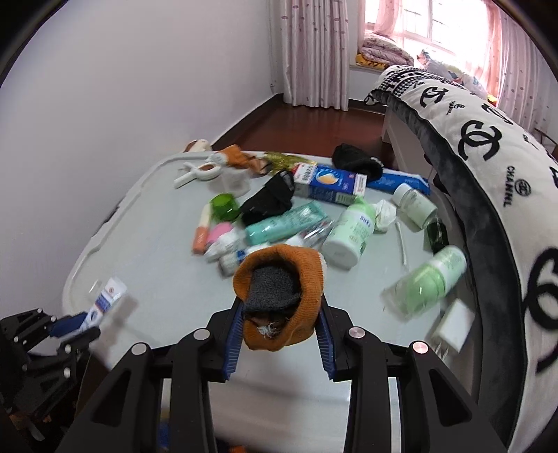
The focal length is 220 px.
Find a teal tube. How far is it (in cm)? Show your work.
Location: (274, 228)
Edges: (281, 215), (289, 236)
Apparent size = sqrt((289 - 281)^2 + (236 - 215)^2) = 22 px
Real size: about 2.9 cm
Distance = focal length * real size / apparent size = 220 * 2.9 / 22 = 29.0 cm
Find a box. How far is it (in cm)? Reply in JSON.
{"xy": [316, 181], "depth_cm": 30.5}
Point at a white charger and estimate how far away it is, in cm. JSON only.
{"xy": [452, 331], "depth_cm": 15.8}
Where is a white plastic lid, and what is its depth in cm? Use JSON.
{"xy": [404, 187], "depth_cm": 27.9}
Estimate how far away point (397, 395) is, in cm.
14.9
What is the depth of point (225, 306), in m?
0.227
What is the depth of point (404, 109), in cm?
47.0
